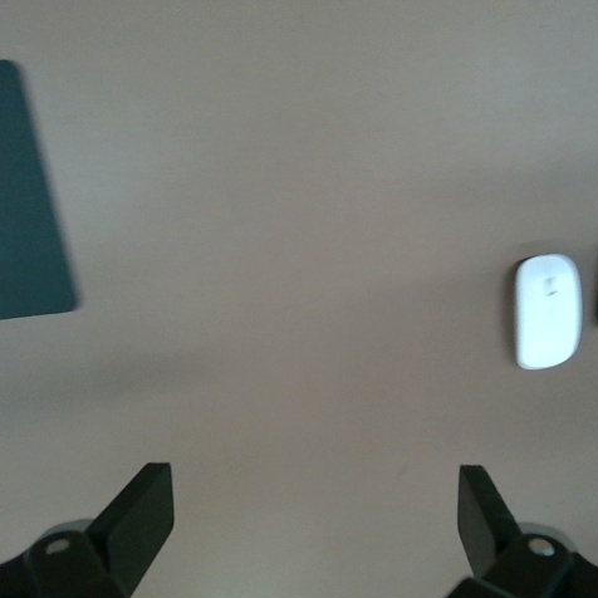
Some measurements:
| width (the white mouse at (547, 282)) | 6.5 cm |
| the white mouse at (547, 282) depth (from camera) | 45.0 cm |
| length (the white mouse at (547, 282)) | 11.0 cm |
